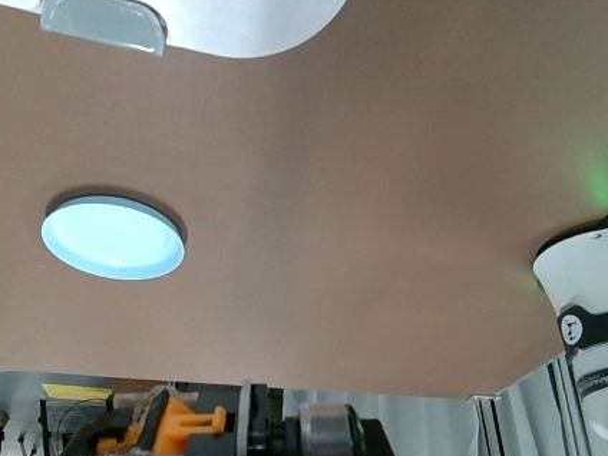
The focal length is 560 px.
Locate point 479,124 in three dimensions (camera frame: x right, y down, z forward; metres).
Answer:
(0.174, -0.104, 0.568)

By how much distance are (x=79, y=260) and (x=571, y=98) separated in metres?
0.625

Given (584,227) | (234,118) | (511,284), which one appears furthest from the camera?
(511,284)

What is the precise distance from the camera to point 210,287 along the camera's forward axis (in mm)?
848

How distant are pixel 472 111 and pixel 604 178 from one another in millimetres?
204

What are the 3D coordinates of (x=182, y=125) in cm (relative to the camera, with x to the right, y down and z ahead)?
(-12.4, -10.4, 56.0)

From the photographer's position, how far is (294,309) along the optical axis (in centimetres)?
91.1

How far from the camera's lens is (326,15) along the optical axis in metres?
0.292

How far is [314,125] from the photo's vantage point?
0.564 meters

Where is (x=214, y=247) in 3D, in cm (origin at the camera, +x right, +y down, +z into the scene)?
(-12.3, 2.7, 75.3)

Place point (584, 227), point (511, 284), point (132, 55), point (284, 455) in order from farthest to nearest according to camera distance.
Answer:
point (511, 284) > point (584, 227) > point (132, 55) > point (284, 455)

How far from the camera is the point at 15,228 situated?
0.708 metres

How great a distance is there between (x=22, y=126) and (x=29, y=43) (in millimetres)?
114

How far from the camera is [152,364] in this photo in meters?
1.120

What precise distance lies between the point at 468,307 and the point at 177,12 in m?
0.746

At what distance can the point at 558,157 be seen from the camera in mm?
612

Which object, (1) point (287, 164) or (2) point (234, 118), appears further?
(1) point (287, 164)

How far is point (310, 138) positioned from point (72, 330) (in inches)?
25.64

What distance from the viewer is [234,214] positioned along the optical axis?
27.16 inches

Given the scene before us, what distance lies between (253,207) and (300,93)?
190 mm

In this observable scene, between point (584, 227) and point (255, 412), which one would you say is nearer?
point (255, 412)

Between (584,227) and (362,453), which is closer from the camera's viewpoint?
(362,453)

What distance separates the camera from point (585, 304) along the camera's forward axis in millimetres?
685
